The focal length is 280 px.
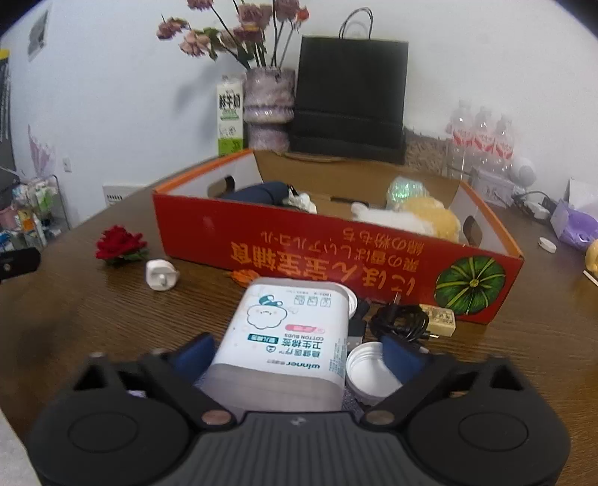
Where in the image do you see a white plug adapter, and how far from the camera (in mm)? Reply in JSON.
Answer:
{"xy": [161, 277], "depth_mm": 215}

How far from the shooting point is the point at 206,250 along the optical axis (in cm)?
24.1

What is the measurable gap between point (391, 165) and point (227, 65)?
0.64 meters

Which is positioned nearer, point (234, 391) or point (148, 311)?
point (234, 391)

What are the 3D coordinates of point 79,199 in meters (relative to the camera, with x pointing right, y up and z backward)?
(-1.233, 0.398, -1.157)

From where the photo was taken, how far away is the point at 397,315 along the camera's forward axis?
191 mm

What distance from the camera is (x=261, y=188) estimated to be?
0.30 metres

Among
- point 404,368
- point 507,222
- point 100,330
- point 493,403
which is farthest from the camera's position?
point 507,222

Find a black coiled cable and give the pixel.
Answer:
(402, 322)

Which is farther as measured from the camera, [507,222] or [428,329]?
[507,222]

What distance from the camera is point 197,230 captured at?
9.10 inches

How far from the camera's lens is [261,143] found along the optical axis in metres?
0.64

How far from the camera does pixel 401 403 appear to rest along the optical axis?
61mm

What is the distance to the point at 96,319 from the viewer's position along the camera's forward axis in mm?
188

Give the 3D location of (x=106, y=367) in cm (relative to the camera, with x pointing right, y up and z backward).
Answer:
(-6.1, -3.0, -6.8)

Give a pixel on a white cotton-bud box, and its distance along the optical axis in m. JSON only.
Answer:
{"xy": [288, 337], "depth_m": 0.129}

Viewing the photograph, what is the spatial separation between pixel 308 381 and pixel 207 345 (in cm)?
5.2

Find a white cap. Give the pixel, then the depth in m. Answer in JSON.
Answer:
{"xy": [368, 368], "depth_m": 0.154}

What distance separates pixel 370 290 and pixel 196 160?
83.7 centimetres

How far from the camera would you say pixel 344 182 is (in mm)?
393

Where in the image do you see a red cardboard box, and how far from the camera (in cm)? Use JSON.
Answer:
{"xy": [336, 258], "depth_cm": 20.8}

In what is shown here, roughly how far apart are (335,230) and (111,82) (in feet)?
3.96
